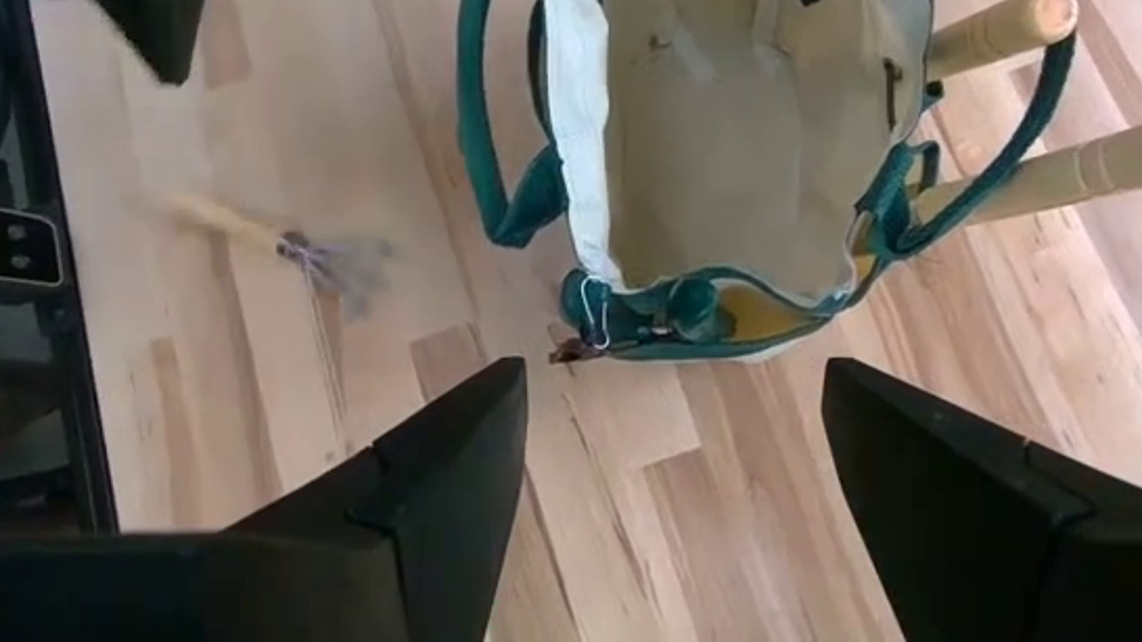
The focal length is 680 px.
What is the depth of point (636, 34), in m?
0.38
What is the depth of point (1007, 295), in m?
0.34
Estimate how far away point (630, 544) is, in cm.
34.0
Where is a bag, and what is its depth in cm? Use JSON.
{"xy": [733, 99], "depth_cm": 37.5}
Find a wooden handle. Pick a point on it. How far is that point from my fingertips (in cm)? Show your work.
Where the fingertips would meet: pixel (690, 381), depth ≈ 10.9 cm
Wooden handle: pixel (1021, 24), depth ≈ 19.2 cm
Ahead = object depth − fingertip depth = 19.2 − 10.9 = 8.3 cm
Right of the fingertips ≈ 10.3 cm
Down from the fingertips ≈ -8.8 cm
Total distance = √(ahead² + right² + down²) = √(8.3² + 10.3² + (-8.8)²) = 15.9 cm
